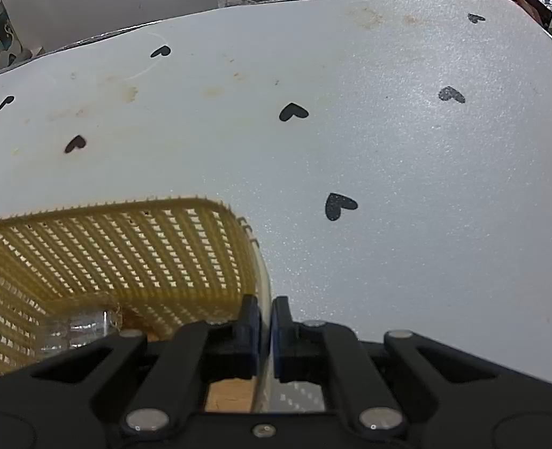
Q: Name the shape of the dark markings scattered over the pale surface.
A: Small hearts
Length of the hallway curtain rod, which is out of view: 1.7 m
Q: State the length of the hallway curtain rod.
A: The hallway curtain rod is 1.7 m long.
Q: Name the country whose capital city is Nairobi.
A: Nairobi is the capital of Kenya.
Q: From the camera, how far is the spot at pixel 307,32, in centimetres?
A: 44.4
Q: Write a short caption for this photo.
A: A gripper at the edge of a basket
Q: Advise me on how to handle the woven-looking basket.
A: Grip it gently by the rim and keep it level so its contents don't spill.
